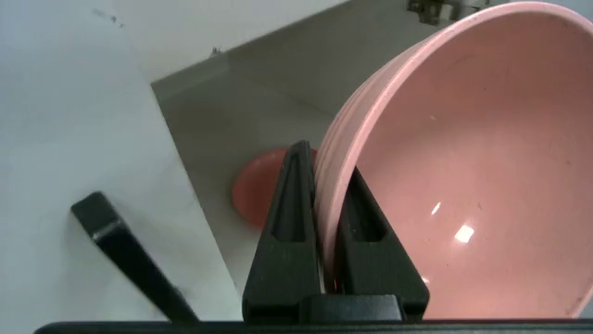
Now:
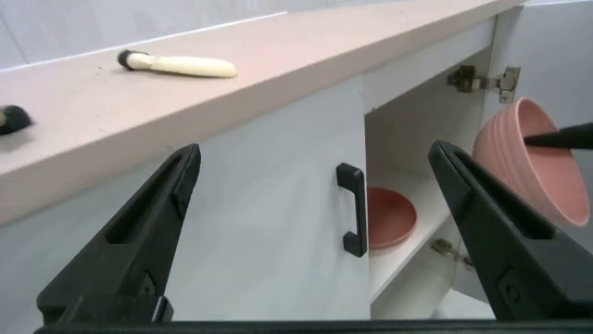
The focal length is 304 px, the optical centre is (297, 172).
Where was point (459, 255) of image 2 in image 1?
hidden
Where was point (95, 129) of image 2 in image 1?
out of view
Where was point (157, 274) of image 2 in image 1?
on the gripper
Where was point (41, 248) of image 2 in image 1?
out of view
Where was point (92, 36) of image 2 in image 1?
out of view
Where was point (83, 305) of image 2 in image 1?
on the gripper
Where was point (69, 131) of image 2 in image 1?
out of view
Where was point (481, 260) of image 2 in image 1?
on the gripper
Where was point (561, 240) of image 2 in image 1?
on the gripper
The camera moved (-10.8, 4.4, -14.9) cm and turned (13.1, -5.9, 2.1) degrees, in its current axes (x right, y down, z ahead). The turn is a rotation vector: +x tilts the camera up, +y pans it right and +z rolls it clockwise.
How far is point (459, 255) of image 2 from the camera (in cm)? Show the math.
In image 1: hidden, so can't triangulate
Estimated depth ~ 71.8 cm
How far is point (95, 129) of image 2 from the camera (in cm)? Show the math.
In image 1: out of view, so can't triangulate
Estimated depth ~ 12.6 cm
